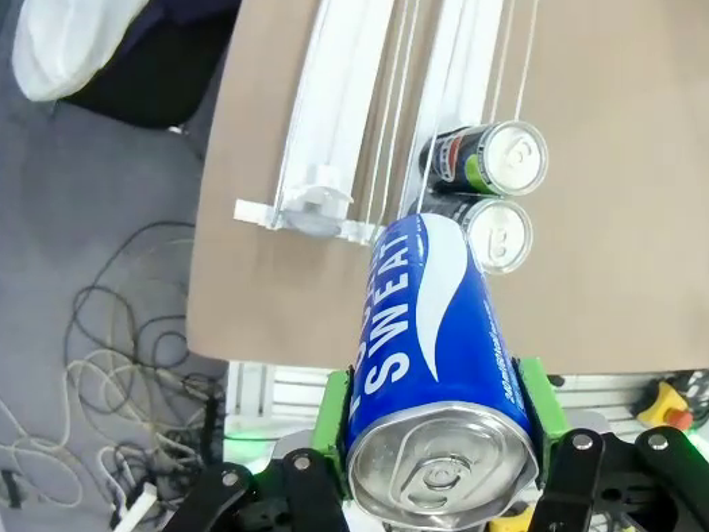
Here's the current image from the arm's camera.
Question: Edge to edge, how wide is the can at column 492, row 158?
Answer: Approximately 0.050 metres.

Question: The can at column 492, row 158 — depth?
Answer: Approximately 0.337 metres.

